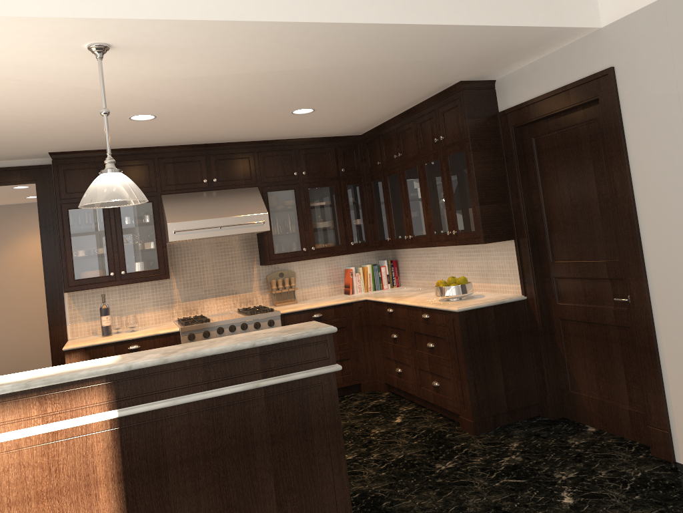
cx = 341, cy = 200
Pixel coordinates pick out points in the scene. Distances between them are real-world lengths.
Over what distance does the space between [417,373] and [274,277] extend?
1868mm

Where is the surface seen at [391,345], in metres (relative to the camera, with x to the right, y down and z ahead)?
(0.46, 1.33, 5.43)

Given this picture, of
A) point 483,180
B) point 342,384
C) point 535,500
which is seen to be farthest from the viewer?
point 342,384

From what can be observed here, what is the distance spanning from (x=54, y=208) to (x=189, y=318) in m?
1.62

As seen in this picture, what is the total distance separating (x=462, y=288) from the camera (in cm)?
466

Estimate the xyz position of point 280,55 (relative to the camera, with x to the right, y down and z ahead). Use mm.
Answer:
(-350, -831, 3380)

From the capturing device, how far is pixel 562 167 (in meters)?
4.15

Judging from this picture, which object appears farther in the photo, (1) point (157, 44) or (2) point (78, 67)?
(2) point (78, 67)

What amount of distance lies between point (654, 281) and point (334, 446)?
6.79 feet

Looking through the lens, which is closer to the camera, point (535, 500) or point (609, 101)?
point (535, 500)

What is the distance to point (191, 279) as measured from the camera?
586 cm

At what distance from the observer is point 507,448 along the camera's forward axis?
3.90 meters

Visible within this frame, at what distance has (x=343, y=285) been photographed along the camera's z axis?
253 inches

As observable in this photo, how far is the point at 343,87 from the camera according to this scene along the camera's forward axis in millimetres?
4254

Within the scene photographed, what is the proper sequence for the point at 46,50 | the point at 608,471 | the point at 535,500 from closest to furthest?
the point at 46,50 → the point at 535,500 → the point at 608,471

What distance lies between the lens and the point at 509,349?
14.5ft

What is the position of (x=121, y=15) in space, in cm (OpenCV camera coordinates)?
(-97, -82, 260)

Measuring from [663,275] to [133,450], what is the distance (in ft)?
9.59

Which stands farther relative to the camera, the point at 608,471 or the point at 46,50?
the point at 608,471

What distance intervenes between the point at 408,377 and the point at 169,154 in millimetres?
3029

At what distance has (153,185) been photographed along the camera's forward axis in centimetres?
554

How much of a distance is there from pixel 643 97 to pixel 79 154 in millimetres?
4560

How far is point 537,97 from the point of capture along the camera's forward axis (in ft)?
13.7
